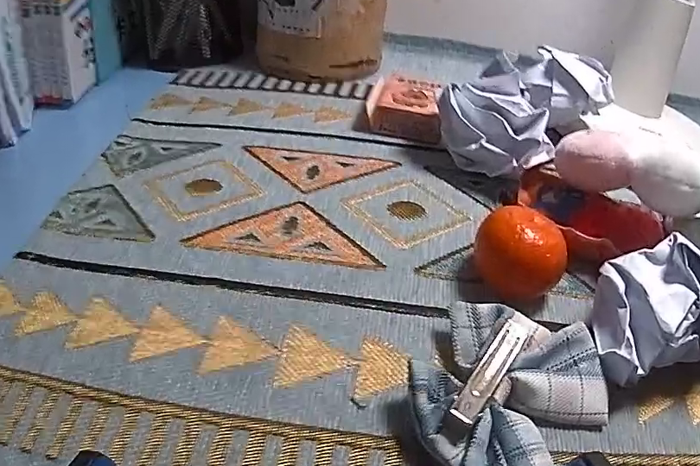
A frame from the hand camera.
Tell me: is the white desk lamp closer to or farther from the camera than the orange ball?
a: farther
b: closer
a
Judging by the photo, is the orange ball more to the left or more to the right than the white desk lamp?
a: right
b: left
b
Is the orange ball narrow enough to fit between fingers that open to 2 centimetres?
a: No
b: Yes
a
Choose down or up: on screen, which way is the orange ball from the white desk lamp?
a: down
b: up
a
